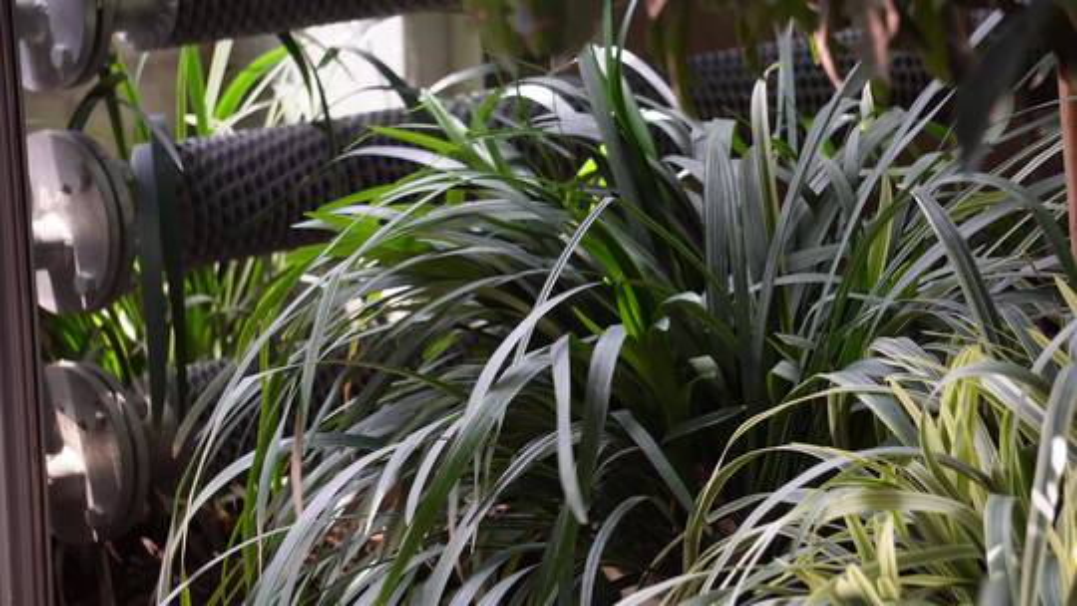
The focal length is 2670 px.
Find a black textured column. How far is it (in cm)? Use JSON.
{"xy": [310, 172], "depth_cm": 282.1}
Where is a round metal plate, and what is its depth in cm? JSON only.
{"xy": [78, 222], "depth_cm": 264.6}
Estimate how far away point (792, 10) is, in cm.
176.7
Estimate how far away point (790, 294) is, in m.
2.35
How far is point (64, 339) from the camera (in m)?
3.04
